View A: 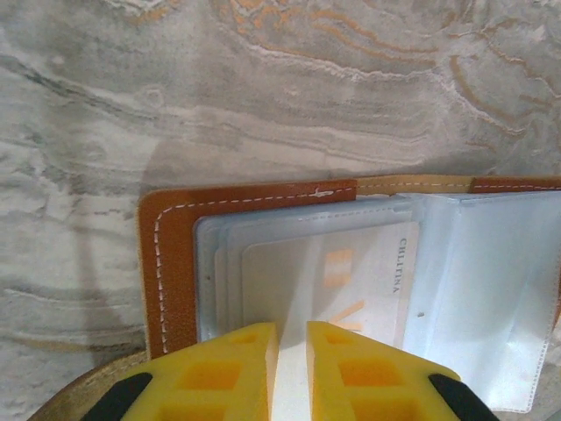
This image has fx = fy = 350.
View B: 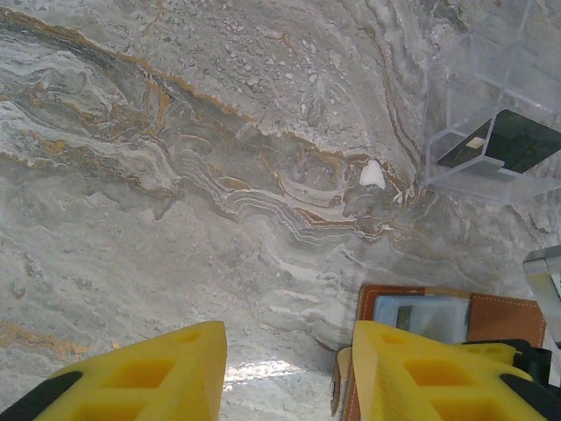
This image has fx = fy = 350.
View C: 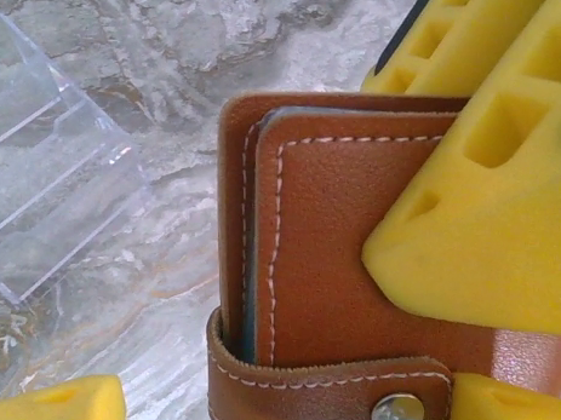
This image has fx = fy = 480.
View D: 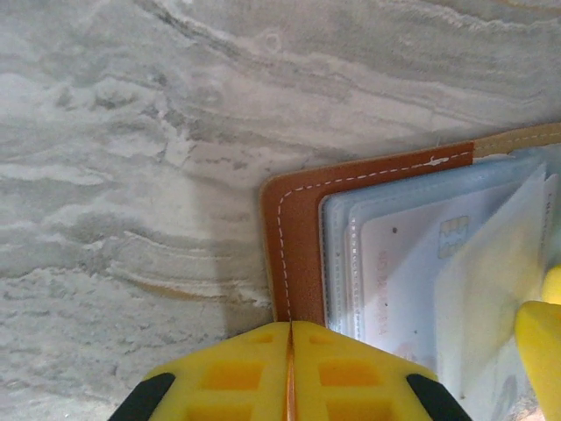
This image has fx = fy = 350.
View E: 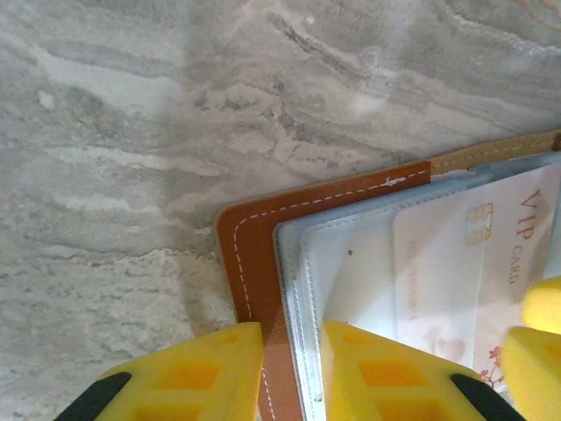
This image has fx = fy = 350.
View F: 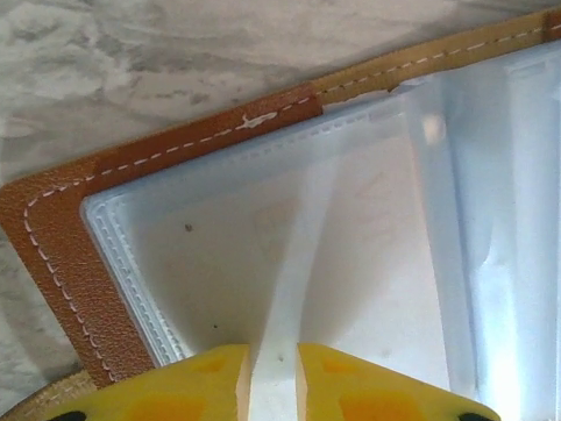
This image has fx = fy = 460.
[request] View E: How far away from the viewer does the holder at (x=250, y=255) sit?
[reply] 8.3 cm
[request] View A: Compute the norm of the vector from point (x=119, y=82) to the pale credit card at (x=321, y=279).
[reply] 6.7 cm
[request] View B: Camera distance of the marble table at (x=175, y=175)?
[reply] 16.9 cm
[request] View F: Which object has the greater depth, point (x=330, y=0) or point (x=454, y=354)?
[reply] point (x=454, y=354)
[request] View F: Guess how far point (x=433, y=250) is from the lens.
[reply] 9.6 cm
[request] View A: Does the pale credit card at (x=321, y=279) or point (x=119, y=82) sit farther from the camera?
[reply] the pale credit card at (x=321, y=279)
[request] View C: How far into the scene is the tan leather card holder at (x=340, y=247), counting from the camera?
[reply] 7.4 cm
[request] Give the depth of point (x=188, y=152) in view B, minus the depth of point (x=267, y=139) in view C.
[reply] 10.4 cm
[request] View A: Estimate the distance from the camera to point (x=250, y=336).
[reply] 7.9 cm
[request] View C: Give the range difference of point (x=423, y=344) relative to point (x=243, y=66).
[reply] -28.9 cm
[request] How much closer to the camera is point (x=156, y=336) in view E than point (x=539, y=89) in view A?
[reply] 3.9 cm
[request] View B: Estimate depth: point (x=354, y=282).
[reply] 22.3 cm
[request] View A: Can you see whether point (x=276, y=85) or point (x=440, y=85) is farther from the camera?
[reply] point (x=440, y=85)
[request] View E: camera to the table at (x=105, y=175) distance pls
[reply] 6.9 cm
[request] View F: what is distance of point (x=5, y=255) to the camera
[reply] 8.0 cm
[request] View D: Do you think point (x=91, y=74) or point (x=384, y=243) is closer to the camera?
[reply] point (x=91, y=74)
